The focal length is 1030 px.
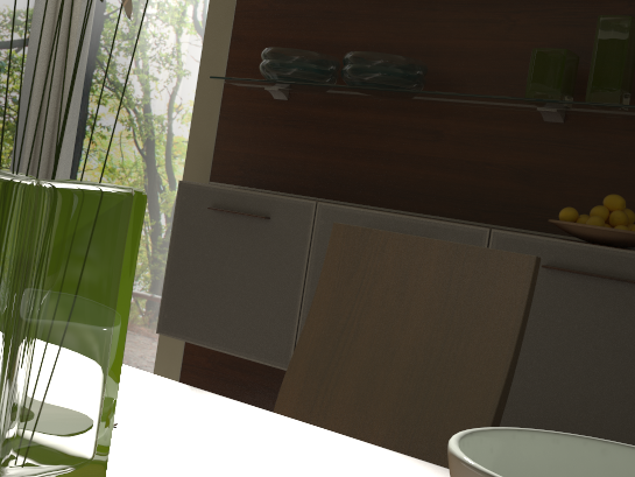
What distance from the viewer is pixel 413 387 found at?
1556 millimetres

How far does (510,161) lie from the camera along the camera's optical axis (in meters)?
3.40

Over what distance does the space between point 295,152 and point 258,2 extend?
0.63 metres

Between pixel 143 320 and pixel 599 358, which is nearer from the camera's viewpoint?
pixel 599 358

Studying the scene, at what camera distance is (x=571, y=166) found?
3.29 m

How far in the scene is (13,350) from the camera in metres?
0.65

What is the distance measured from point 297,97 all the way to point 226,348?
3.25 feet

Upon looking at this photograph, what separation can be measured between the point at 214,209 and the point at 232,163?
0.49 metres

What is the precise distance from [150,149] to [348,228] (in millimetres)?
2935

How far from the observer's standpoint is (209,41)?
419 centimetres

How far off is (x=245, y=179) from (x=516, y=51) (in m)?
1.17

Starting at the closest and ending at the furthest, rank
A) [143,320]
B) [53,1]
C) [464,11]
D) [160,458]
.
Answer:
[160,458]
[464,11]
[143,320]
[53,1]

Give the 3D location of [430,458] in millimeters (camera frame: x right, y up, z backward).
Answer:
(159, -313, -1504)

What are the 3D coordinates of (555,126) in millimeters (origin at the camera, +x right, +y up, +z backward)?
(748, 355, -3324)

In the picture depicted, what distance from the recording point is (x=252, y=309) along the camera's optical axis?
3522 mm

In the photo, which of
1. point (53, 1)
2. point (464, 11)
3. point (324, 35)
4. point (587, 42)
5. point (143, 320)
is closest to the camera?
point (587, 42)

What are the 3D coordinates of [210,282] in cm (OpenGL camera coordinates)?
(-38, -16, -363)

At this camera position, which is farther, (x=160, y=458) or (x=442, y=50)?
(x=442, y=50)

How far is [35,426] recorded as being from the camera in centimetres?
68

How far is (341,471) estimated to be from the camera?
1.04 metres

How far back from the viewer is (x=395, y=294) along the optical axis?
1630 mm

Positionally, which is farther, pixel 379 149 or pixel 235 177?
pixel 235 177

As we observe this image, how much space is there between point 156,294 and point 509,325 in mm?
3077
